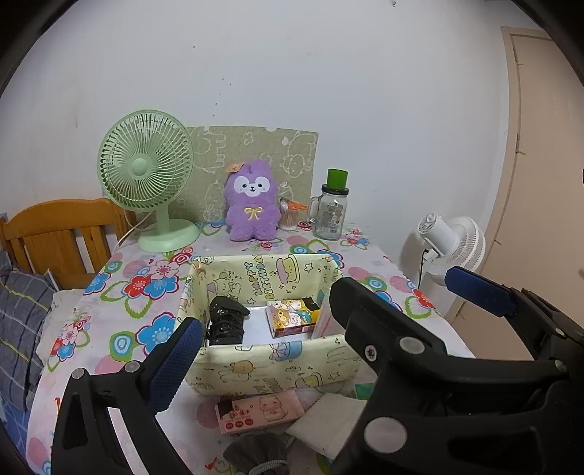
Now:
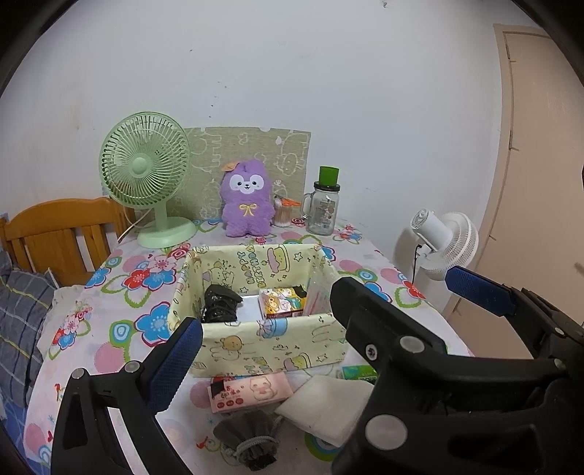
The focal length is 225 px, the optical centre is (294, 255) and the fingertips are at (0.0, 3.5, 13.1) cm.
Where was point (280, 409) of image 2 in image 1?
[291, 429]
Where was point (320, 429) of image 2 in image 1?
[333, 450]
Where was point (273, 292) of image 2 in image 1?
[282, 304]
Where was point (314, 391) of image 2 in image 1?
[326, 409]
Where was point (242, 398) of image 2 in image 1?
[252, 418]
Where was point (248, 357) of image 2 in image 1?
[258, 379]
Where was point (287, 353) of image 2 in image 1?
[299, 374]
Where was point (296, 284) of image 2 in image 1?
[306, 295]
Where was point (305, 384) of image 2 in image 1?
[316, 402]
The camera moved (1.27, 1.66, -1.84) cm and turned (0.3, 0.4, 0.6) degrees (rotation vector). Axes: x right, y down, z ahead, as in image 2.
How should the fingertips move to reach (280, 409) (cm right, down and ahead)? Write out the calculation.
Same point in image 1: (291, 429)
Lens distortion: too large to triangulate
Depth by eye ≈ 19.4 cm
Right of the camera ≈ -1.5 cm
Down from the camera ≈ 15.9 cm
From the fingertips = (right, down, depth) − fingertips = (-1.5, 15.9, 19.4) − (0.0, 3.5, 13.1) = (-1.5, 12.4, 6.3) cm
Is that point where the fingertips would close? no
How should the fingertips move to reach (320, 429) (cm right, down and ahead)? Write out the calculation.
Same point in image 1: (333, 450)
Lens distortion: too large to triangulate
Depth by eye ≈ 15.3 cm
Right of the camera ≈ 2.3 cm
Down from the camera ≈ 15.2 cm
From the fingertips = (right, down, depth) − fingertips = (2.3, 15.2, 15.3) − (0.0, 3.5, 13.1) = (2.3, 11.7, 2.2) cm
Is that point where the fingertips would close? no
